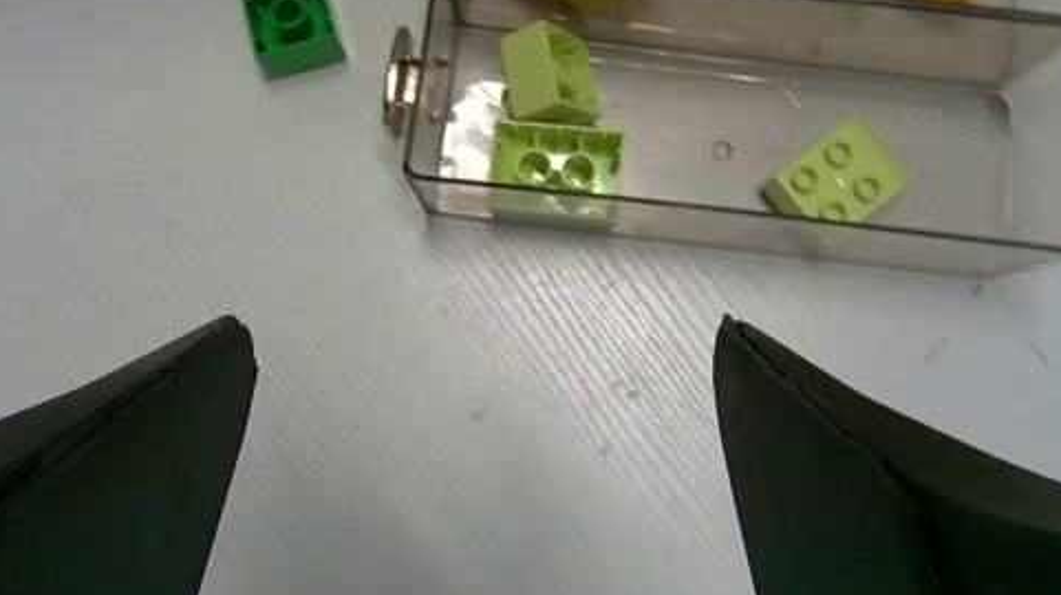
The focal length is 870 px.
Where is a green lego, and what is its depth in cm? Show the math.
Pixel: (285, 5)
Endpoints: (251, 32), (332, 11)
Apparent size = sqrt((332 - 251)**2 + (32 - 11)**2) = 84 px
Actual size ~ 3.3 cm
Depth = focal length * actual size / apparent size = 870 * 3.3 / 84 = 34.2 cm
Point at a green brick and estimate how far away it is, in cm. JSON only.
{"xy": [850, 175], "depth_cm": 31.4}
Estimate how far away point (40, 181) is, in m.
0.334
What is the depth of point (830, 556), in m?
0.096
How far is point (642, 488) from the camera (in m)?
0.312
